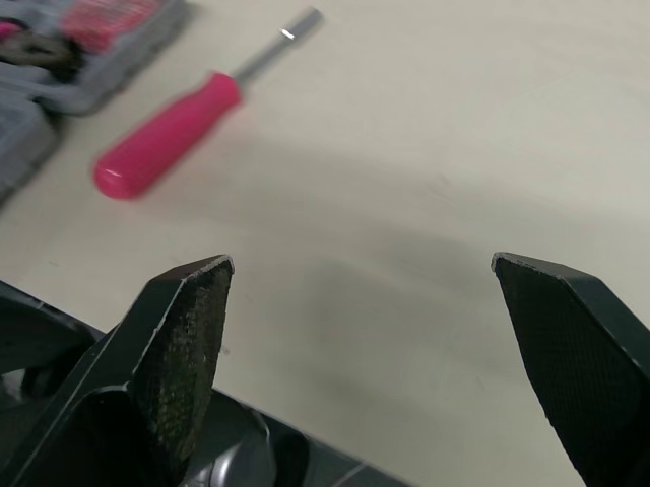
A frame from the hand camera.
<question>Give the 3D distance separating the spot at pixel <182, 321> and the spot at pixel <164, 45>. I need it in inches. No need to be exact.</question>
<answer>Approx. 10 inches.</answer>
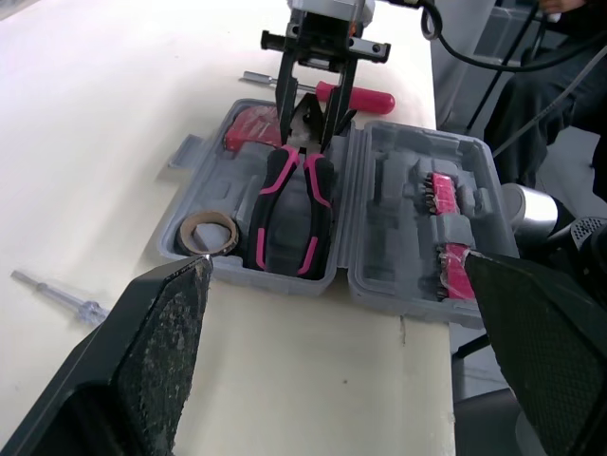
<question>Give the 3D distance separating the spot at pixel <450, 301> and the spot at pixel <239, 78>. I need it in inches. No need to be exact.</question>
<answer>Approx. 13 inches.</answer>
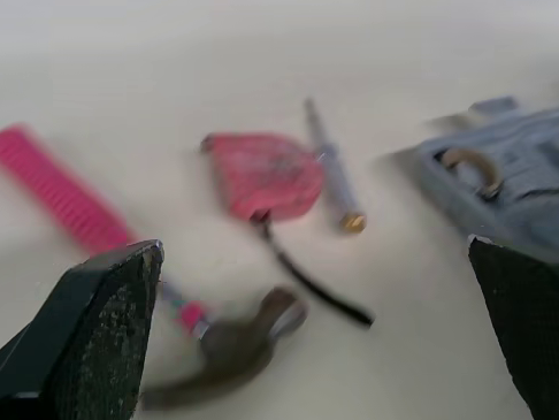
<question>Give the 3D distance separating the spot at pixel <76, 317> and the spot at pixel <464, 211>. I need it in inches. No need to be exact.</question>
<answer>Approx. 9 inches.</answer>
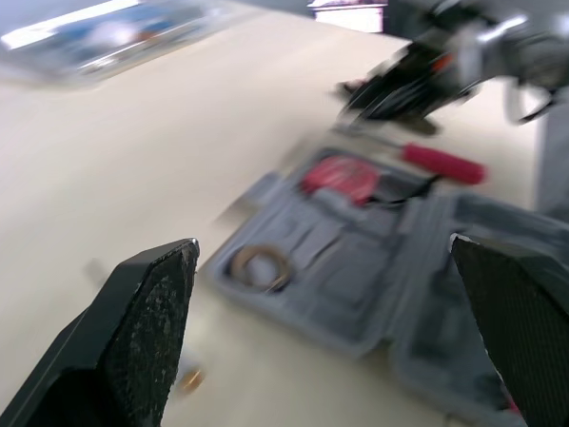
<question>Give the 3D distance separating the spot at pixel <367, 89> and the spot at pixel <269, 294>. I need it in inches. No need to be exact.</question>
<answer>Approx. 9 inches.</answer>
